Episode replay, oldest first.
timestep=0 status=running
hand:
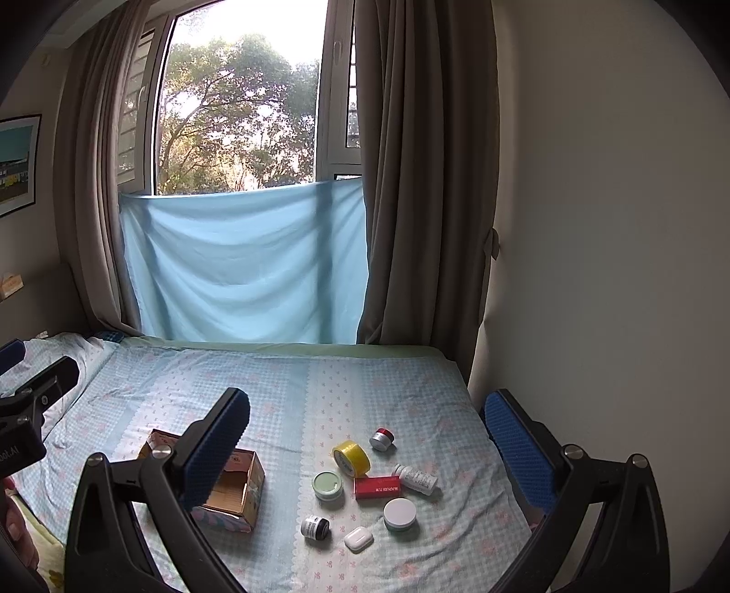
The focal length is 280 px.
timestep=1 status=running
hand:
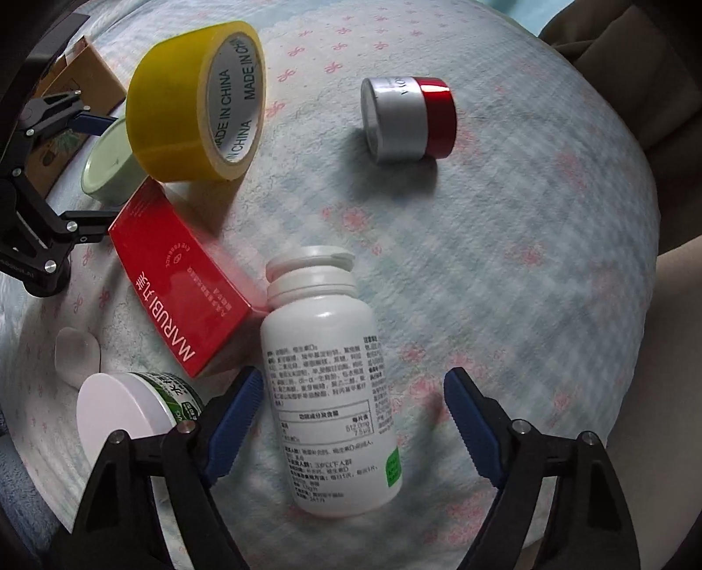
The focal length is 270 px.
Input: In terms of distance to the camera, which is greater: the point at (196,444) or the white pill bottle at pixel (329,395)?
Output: Looks like the white pill bottle at pixel (329,395).
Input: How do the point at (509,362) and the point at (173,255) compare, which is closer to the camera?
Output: Looks like the point at (173,255).
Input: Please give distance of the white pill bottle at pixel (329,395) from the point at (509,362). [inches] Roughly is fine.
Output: Around 4 inches.
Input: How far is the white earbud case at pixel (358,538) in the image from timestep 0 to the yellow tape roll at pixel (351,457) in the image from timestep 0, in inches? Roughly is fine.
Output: About 8 inches apart.
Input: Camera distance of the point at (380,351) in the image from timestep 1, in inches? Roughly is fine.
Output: Close to 4 inches.
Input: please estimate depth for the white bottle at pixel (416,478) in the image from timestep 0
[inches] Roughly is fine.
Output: The white bottle at pixel (416,478) in the image from timestep 0 sits about 22 inches away.
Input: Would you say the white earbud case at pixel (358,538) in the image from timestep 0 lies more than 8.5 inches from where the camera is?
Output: Yes.
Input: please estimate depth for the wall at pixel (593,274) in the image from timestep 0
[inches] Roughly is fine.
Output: About 19 inches from the camera.
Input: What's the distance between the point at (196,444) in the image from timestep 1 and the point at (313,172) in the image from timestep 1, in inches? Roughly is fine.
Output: approx 6 inches
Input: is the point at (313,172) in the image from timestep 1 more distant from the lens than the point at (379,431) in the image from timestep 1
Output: Yes.
